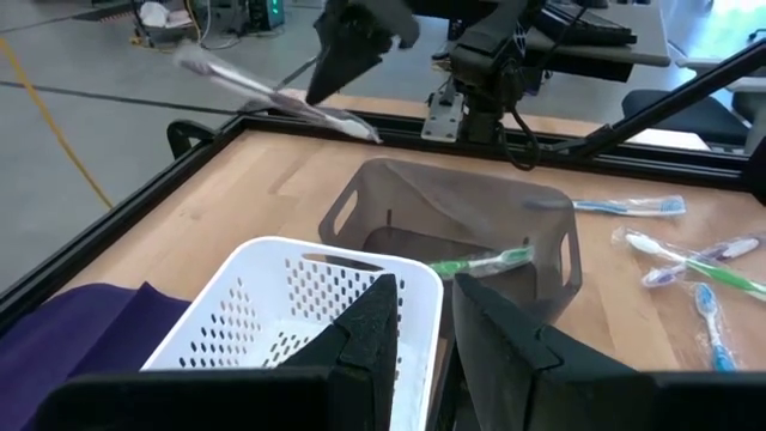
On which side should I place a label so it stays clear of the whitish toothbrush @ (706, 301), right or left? left
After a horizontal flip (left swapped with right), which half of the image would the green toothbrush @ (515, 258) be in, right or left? left
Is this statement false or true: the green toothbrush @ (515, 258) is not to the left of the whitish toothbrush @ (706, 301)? false
